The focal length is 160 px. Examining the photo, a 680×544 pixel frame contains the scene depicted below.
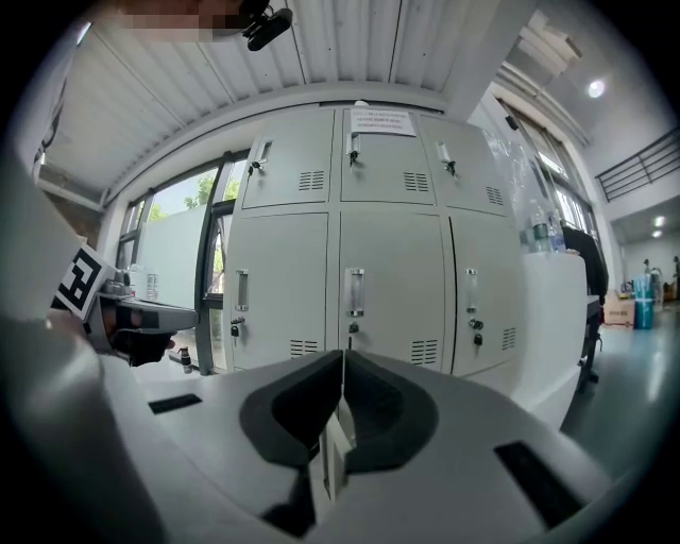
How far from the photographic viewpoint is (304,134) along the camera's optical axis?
42.5 centimetres

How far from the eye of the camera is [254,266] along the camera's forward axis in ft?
1.25

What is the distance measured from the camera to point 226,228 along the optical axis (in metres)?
1.27

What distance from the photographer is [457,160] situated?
0.39 m

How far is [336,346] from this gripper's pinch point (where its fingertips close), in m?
0.27

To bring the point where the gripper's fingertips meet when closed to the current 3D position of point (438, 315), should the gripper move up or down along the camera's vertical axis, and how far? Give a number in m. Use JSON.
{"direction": "down", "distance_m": 0.048}

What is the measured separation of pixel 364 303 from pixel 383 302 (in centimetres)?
4.1

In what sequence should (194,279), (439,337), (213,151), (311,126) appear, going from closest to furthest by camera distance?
(439,337) < (311,126) < (194,279) < (213,151)

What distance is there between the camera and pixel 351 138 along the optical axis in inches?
16.26

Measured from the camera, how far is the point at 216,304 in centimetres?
110.3

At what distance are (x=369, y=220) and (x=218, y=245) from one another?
59.60 inches

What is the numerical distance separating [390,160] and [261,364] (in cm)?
65.6

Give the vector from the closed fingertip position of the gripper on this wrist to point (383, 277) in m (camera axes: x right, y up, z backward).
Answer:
(0.099, 0.041, -0.255)

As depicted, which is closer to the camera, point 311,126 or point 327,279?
point 327,279

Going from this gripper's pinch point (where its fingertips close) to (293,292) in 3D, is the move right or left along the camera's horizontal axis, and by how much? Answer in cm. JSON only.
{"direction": "left", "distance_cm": 10.9}

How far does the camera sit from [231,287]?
14.94 inches

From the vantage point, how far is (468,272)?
1.139 feet

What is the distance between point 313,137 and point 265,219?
0.31 metres

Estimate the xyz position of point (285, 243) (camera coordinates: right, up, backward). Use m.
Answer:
(-0.143, 0.071, -0.383)

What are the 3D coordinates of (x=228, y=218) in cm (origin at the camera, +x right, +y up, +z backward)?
(-105.9, 50.4, -127.2)

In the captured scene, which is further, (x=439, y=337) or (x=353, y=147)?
(x=353, y=147)

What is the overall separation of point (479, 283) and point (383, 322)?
27.8 cm

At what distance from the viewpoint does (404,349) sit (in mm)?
340

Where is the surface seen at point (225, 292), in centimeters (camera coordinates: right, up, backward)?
(-31.8, -5.5, -37.9)

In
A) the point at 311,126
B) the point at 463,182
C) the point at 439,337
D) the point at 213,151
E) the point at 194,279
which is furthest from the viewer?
the point at 213,151

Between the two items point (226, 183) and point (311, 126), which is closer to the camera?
point (311, 126)

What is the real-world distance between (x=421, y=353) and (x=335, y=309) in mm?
231
